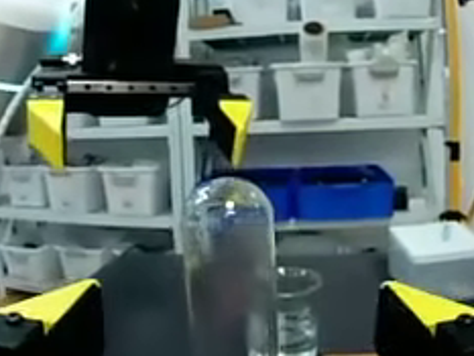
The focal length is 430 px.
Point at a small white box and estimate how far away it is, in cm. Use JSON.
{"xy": [308, 88], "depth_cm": 169.9}
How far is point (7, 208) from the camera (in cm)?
209.4
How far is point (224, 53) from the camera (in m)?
2.186
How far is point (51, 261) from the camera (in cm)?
208.2
